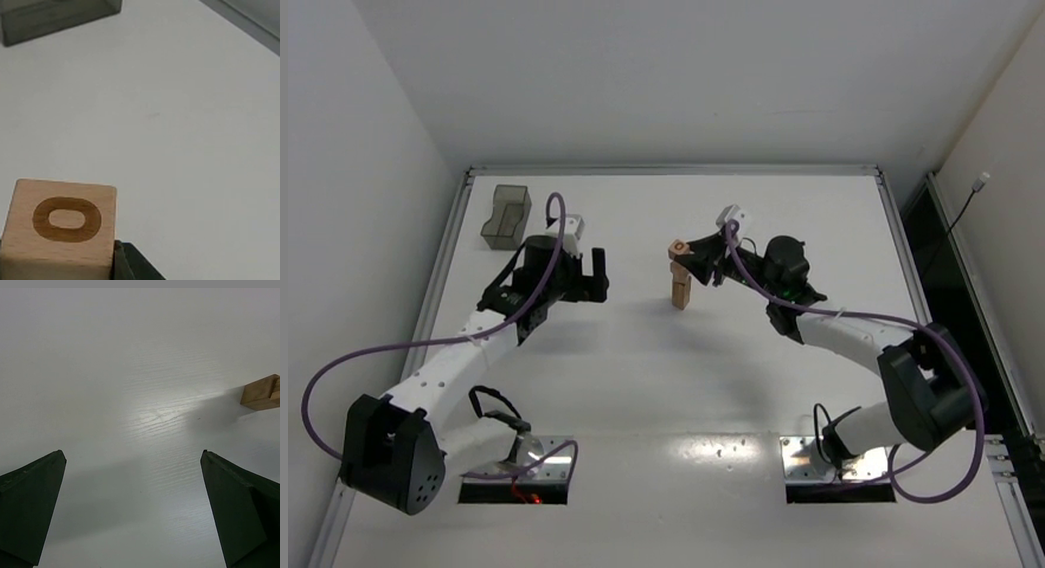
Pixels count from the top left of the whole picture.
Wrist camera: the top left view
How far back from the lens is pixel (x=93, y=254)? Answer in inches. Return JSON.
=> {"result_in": 5}
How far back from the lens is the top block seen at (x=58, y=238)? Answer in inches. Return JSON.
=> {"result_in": 5}
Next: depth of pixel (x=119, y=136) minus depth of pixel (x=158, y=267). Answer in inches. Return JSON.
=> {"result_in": 4}
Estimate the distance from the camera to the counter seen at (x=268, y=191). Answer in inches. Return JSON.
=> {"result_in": 19}
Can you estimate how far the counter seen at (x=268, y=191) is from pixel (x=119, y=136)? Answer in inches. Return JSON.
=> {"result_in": 6}
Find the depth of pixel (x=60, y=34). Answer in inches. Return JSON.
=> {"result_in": 24}
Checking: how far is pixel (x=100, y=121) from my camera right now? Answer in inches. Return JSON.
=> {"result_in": 20}
